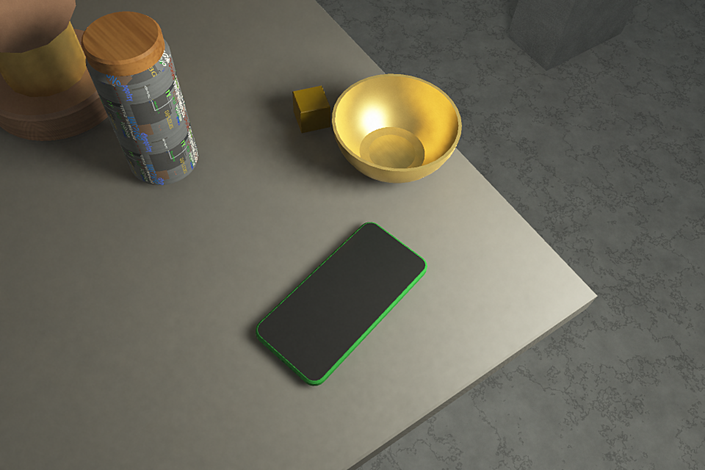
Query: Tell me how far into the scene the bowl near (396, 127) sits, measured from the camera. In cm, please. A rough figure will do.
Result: I'd say 61 cm.
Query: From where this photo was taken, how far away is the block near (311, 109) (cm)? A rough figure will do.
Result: Maybe 58 cm.
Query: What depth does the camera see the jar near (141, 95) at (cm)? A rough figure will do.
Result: Estimated at 47 cm.
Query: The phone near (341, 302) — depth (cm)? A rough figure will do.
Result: Roughly 50 cm.
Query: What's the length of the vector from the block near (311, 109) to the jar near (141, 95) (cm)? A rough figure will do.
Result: About 17 cm.
